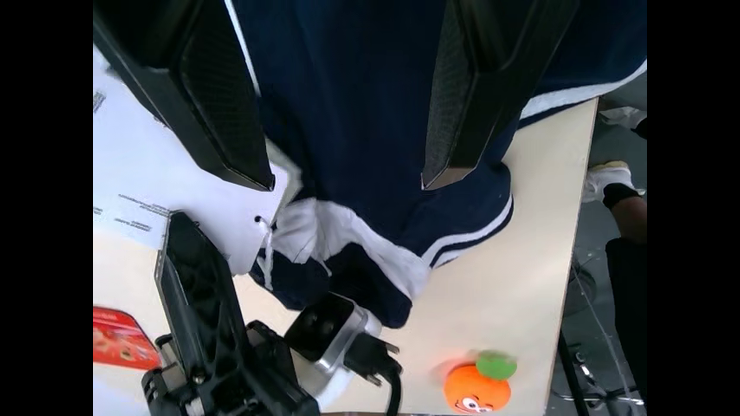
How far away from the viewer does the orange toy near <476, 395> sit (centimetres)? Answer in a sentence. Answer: The orange toy near <476, 395> is at a depth of 40.2 centimetres.
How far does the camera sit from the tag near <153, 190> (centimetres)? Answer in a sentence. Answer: In camera coordinates, the tag near <153, 190> has a depth of 15.2 centimetres.
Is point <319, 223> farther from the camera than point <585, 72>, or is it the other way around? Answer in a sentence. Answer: Seen from the camera, of point <319, 223> and point <585, 72> the further one is point <319, 223>.
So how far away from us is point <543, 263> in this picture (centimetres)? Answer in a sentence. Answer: Point <543, 263> appears at a camera distance of 29.5 centimetres.
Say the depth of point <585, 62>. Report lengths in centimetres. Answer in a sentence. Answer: The camera's distance to point <585, 62> comes out to 15.5 centimetres.
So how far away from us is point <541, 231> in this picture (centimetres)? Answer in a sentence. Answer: Point <541, 231> is at a depth of 27.0 centimetres.
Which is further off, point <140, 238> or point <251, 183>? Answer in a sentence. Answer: Of the pair point <140, 238> and point <251, 183>, the one farther out is point <140, 238>.
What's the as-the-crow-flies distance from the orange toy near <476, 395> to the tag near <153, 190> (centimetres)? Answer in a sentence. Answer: The real-world distance between the orange toy near <476, 395> and the tag near <153, 190> is approximately 40.7 centimetres.
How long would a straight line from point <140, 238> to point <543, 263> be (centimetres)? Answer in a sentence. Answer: The real-world distance between point <140, 238> and point <543, 263> is approximately 29.4 centimetres.
